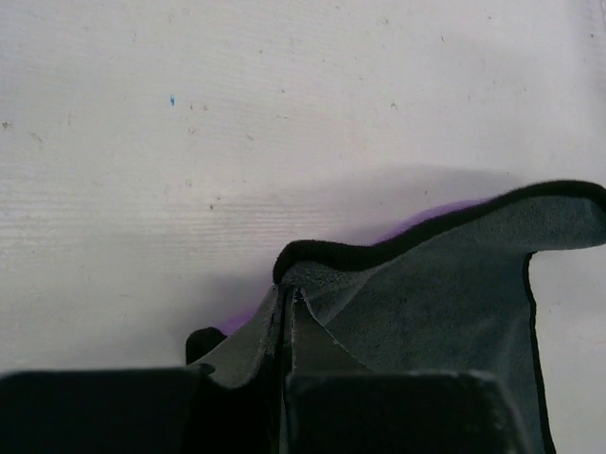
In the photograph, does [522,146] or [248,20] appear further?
[522,146]

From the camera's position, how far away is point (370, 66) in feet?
0.889

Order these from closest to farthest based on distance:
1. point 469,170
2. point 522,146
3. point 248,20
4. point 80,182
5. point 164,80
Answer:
point 80,182
point 164,80
point 248,20
point 469,170
point 522,146

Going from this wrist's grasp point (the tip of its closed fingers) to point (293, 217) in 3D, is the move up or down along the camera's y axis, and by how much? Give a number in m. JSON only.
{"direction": "up", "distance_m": 0.033}

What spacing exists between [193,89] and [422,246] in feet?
0.588

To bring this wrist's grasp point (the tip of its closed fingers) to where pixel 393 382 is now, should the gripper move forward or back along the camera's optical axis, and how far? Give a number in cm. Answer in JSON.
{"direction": "back", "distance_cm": 11.5}

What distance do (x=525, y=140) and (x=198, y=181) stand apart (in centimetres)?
30.5

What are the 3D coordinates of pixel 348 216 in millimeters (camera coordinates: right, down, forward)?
(27, -9, 249)

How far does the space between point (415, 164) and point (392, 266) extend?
84 millimetres

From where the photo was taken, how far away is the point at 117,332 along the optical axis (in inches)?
7.17

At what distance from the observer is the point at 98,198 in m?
0.185

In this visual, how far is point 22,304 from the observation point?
167 mm

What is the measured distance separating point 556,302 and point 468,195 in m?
0.142

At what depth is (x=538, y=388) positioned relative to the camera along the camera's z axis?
309 mm

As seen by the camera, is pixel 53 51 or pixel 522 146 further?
pixel 522 146

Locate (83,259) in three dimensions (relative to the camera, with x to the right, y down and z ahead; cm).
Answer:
(-11.0, 1.4, 17.9)

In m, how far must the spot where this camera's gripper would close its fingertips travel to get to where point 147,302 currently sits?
0.087

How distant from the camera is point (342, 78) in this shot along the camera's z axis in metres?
0.259

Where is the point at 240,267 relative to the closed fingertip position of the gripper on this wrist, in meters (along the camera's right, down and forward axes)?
(-0.032, -0.003, 0.065)

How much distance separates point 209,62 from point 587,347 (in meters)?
0.414

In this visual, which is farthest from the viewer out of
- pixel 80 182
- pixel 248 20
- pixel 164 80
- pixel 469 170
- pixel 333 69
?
pixel 469 170

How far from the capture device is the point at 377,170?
0.864 feet

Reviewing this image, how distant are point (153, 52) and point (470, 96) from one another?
252 millimetres

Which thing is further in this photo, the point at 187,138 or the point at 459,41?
the point at 459,41

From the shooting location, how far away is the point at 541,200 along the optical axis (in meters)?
0.269

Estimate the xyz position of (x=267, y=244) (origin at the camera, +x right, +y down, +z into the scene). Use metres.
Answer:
(-0.025, 0.009, 0.221)

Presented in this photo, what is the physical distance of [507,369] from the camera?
0.293 m
